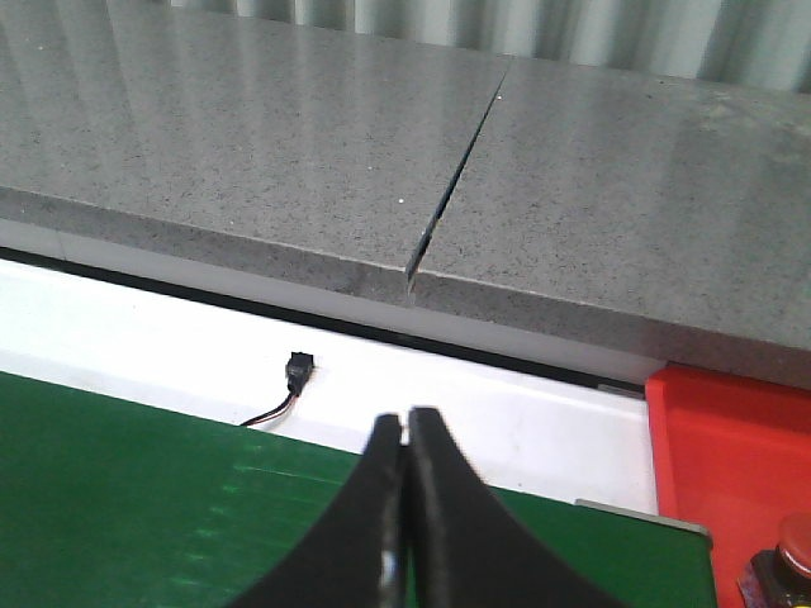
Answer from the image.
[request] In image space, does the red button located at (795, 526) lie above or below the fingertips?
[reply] The red button located at (795, 526) appears below the fingertips in the camera image.
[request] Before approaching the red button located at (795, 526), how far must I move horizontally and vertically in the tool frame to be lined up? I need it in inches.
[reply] You'd move 8.9 in right and 7.4 in down.
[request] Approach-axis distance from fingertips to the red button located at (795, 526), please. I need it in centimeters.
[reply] Looks like 19.9 cm.
